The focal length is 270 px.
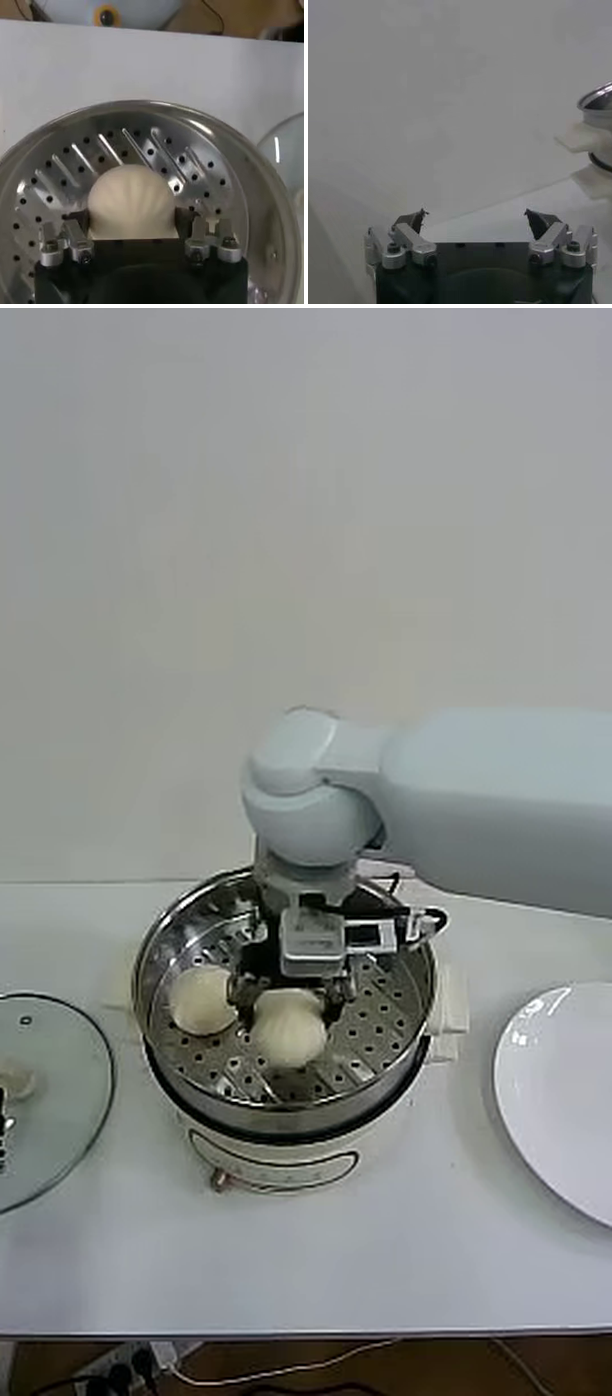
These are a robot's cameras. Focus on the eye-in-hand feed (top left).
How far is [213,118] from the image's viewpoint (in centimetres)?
22.5

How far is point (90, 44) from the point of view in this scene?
408 mm

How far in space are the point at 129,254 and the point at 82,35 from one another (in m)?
0.355

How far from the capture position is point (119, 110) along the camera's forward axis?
21.9 centimetres

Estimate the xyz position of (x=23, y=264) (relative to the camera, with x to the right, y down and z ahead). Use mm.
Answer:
(-140, 123, 281)

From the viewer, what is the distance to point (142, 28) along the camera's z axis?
0.879 metres

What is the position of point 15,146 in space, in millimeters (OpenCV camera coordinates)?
(-101, -4, 192)

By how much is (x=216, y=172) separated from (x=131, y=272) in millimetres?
200

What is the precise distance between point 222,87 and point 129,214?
32.0 cm

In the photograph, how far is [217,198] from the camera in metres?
0.317

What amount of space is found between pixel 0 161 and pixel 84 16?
0.777 metres

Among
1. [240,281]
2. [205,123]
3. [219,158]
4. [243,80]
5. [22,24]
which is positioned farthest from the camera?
[243,80]

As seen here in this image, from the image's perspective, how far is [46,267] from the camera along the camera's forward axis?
0.440 ft

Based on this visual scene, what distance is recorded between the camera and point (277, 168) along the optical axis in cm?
49.9

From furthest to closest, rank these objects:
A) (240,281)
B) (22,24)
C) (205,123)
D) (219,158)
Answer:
(22,24) → (219,158) → (205,123) → (240,281)

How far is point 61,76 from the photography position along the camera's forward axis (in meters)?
0.403

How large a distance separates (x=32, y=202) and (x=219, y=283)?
211 mm

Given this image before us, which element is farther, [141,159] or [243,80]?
[243,80]

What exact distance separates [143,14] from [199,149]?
0.728 metres

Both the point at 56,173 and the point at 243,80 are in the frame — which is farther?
the point at 243,80

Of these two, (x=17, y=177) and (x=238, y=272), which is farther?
(x=17, y=177)

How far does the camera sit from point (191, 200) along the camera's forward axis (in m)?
0.311

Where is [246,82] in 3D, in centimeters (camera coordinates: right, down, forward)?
(15.7, -11.6, 47.3)
